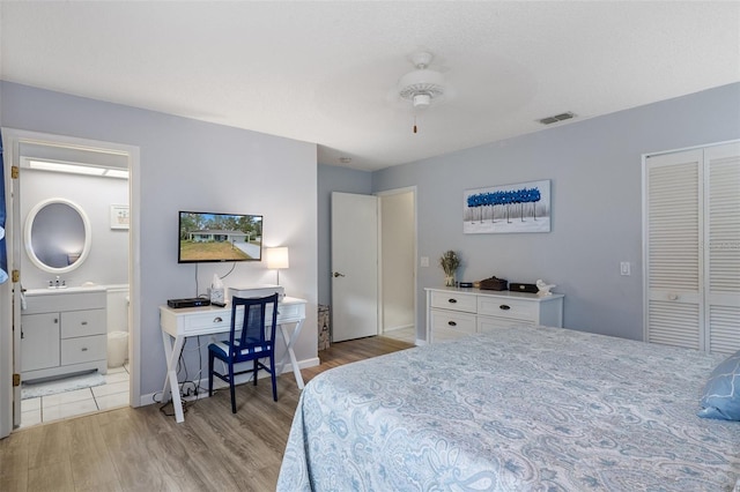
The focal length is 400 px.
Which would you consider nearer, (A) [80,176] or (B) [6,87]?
(B) [6,87]

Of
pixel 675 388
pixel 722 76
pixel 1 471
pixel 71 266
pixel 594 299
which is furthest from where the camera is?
pixel 71 266

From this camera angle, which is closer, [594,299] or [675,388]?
[675,388]

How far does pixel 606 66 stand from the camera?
249 cm

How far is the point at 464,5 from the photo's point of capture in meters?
1.86

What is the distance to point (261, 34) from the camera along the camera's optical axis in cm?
210

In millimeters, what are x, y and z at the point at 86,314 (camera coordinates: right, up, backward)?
(-2796, -678, -3912)

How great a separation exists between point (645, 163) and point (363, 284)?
3.54 meters

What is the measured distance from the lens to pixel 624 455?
1056 millimetres

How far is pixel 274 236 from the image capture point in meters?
3.96

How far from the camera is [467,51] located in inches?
89.8

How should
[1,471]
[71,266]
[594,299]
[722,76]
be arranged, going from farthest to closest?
[71,266] → [594,299] → [722,76] → [1,471]

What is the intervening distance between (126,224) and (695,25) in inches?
205

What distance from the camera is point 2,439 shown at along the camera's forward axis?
104 inches

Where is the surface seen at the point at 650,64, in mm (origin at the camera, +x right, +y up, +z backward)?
(1736, 1128, -2459)

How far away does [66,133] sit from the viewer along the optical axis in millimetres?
2873

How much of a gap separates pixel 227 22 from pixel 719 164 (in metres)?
3.38

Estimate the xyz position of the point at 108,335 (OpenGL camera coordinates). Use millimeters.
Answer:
(-2808, -961, -4258)

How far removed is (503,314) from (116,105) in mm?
3679

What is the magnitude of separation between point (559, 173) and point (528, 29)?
200 cm

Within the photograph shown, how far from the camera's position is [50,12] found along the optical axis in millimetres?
1903

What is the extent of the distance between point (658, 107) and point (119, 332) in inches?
221

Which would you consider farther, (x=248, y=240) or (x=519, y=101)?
(x=248, y=240)
